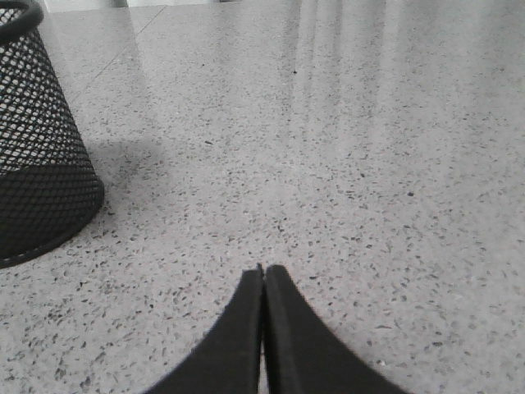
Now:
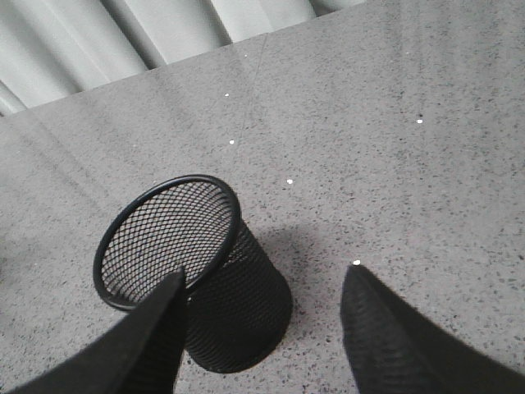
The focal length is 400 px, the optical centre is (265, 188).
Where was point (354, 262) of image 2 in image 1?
[191, 172]
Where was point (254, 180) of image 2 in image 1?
[104, 102]
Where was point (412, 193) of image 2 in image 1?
[270, 123]
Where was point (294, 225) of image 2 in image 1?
[135, 140]
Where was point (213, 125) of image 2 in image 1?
[77, 58]
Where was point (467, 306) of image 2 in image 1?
[301, 211]
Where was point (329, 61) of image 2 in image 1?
[220, 30]
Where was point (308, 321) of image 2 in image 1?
[114, 221]
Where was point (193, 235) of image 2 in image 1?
out of view
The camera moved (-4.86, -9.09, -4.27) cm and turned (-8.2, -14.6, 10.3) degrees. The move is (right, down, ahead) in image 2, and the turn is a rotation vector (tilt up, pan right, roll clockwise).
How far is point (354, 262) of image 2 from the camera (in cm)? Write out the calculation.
In image 1: (191, 172)
Lens distortion: small
With the camera's turn undone = (191, 172) rotated by (8.2, 14.6, -10.3) degrees = (286, 119)
Parallax in y = 119 − 262 = -143 px
Pixels from centre = 119 − 188 = -69 px
Depth = (focal length × move down − pixels from centre × move ahead) / parallax = (400 × (-9.09) − (-69) × (-4.27)) / (-143) = (-3636 − 294.63) / (-143) = -3930.63 / (-143) = 27.5 cm
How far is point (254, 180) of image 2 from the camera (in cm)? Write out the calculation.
In image 1: (104, 102)
Lens distortion: small
With the camera's turn undone = (104, 102) rotated by (8.2, 14.6, -10.3) degrees = (193, 69)
Parallax in y = 69 − 180 = -111 px
Pixels from centre = 69 − 188 = -119 px
Depth = (focal length × move down − pixels from centre × move ahead) / parallax = (400 × (-9.09) − (-119) × (-4.27)) / (-111) = (-3636 − 508.13) / (-111) = -4144.13 / (-111) = 37.3 cm
